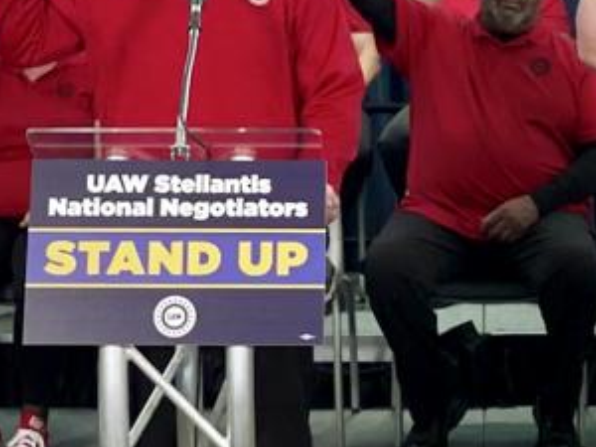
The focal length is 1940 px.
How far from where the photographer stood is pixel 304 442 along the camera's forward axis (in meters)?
3.70

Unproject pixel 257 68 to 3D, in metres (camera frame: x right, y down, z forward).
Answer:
(-0.08, -0.29, 3.69)

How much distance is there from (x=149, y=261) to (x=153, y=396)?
0.26m

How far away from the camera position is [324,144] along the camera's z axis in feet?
12.0

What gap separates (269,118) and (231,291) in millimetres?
745

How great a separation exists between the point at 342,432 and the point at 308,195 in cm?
190

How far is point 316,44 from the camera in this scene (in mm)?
3742

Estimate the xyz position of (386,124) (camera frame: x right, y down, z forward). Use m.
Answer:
(0.27, -0.30, 5.95)

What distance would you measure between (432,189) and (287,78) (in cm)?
120

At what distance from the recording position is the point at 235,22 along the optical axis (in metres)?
3.68

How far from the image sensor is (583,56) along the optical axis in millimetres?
3761

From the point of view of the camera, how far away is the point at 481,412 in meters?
5.24

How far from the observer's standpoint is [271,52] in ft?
12.2

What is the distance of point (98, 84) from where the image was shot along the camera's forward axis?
372cm

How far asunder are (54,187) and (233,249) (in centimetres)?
30

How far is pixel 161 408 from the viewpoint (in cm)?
355

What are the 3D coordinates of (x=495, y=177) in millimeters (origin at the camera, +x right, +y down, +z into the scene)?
(492, -114, 4825)
